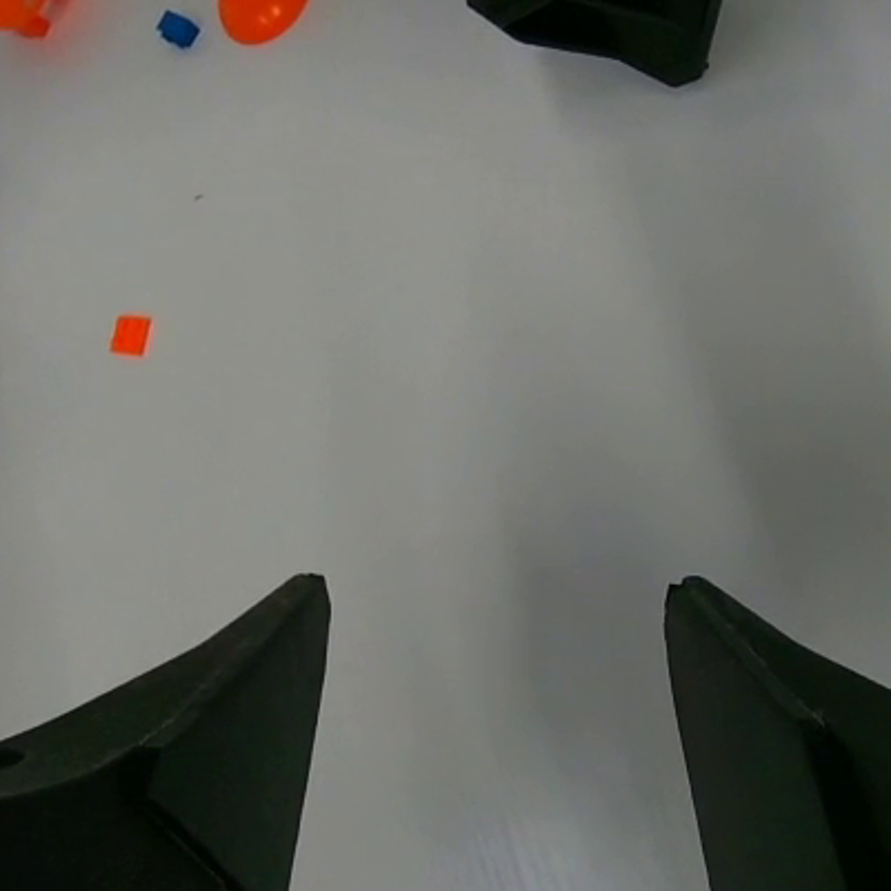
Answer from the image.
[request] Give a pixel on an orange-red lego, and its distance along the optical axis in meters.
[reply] (129,334), 0.36 m
